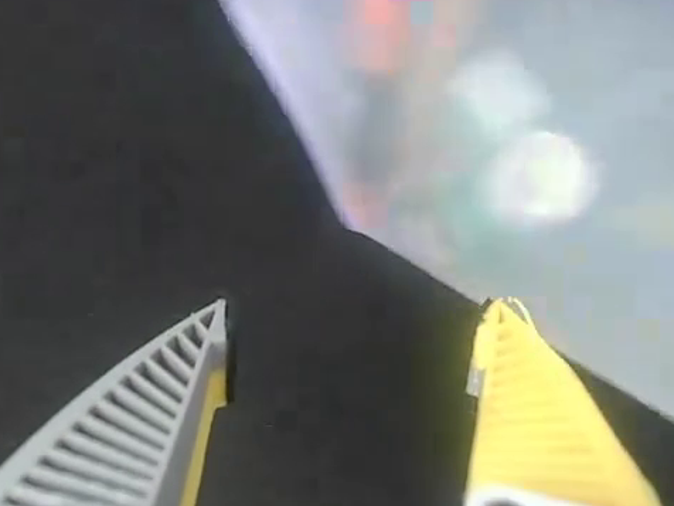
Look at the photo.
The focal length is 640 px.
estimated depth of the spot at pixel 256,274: 10.7 in.
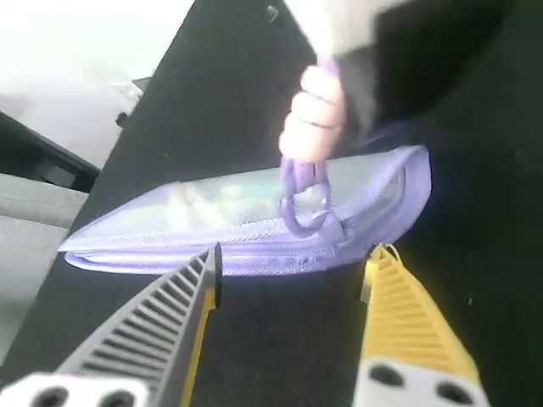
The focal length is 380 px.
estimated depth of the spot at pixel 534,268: 7.1 in.
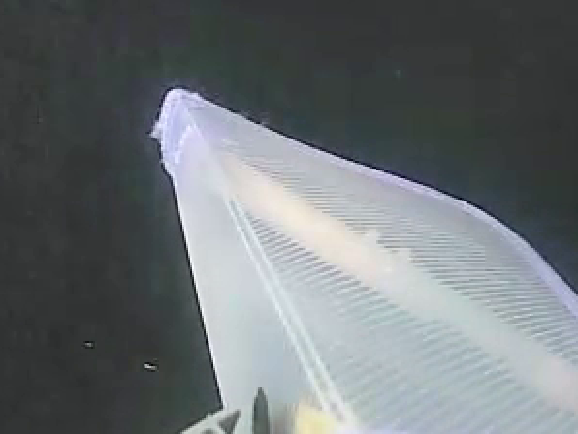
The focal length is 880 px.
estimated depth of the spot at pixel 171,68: 12.6 in.
